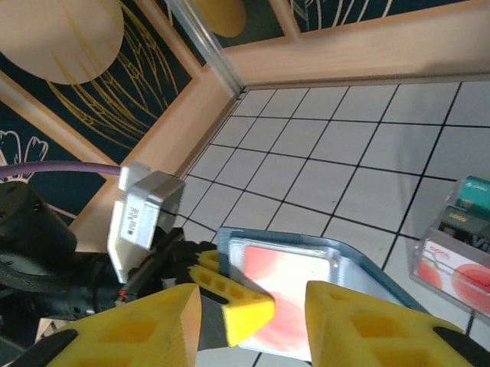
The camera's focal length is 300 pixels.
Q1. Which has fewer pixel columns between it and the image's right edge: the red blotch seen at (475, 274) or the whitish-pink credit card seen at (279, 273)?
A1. the red blotch

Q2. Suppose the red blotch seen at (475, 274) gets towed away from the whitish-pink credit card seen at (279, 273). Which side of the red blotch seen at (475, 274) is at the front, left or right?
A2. right

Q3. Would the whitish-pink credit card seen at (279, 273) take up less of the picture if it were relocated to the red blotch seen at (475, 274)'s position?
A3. yes

